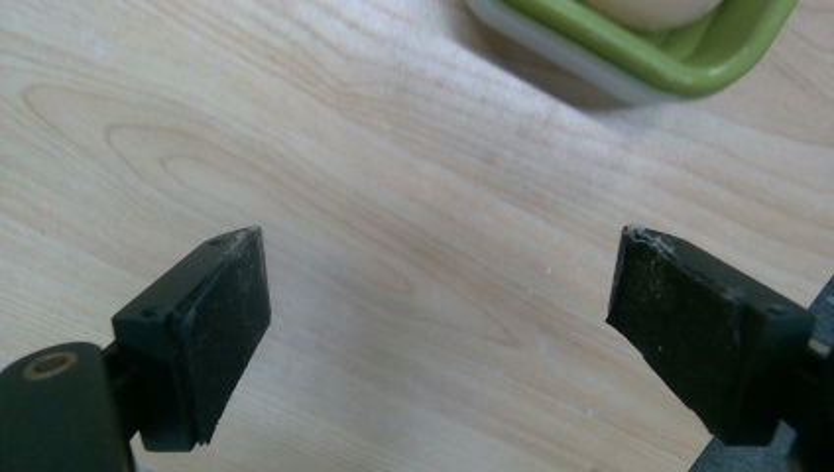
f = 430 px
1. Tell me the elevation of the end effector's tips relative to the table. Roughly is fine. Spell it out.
Fifty-one millimetres.
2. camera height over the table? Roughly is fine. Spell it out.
One hundred sixty millimetres.
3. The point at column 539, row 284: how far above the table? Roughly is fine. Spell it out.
Zero millimetres.
